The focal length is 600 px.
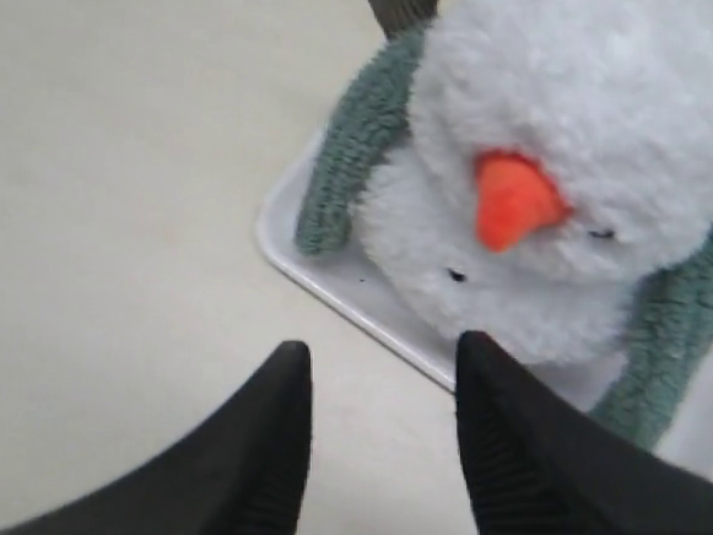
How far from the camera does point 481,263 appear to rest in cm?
22.5

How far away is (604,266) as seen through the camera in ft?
0.605

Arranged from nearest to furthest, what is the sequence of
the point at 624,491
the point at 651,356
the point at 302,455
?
the point at 624,491 → the point at 302,455 → the point at 651,356

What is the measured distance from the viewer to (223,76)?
384 mm

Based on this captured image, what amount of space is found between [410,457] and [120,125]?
0.262 meters

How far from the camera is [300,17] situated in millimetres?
395

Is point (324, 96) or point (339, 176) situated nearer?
point (339, 176)

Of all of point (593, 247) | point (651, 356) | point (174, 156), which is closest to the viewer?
point (593, 247)

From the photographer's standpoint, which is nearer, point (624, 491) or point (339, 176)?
point (624, 491)

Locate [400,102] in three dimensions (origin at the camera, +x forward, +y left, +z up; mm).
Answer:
(221, -16, 61)

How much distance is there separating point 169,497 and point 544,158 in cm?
13.1

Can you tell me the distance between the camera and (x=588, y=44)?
0.152 m

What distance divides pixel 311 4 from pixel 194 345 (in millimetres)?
236

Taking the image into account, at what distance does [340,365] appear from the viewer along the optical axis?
31.7 cm

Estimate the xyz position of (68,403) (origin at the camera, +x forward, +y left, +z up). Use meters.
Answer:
(0.323, 0.150, -0.070)

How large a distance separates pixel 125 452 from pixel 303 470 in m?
0.232

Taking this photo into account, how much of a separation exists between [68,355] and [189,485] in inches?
11.68

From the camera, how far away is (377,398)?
310 millimetres

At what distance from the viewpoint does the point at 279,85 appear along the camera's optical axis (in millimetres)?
379

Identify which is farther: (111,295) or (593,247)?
(111,295)

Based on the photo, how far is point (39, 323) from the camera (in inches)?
13.32

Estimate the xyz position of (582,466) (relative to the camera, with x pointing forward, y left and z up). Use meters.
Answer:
(0.070, -0.025, -0.022)

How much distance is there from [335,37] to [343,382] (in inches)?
8.70
